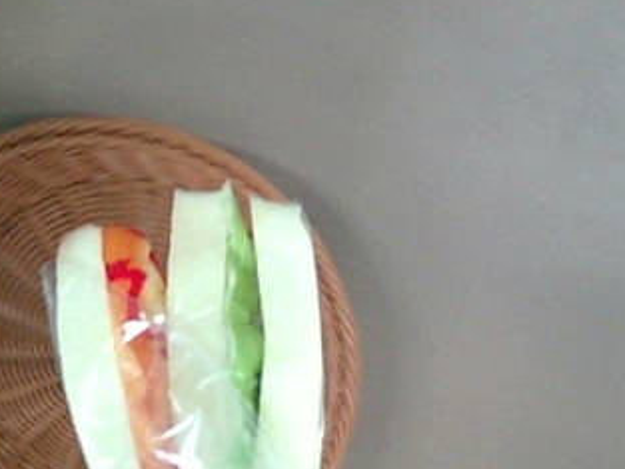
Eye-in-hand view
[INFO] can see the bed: False.
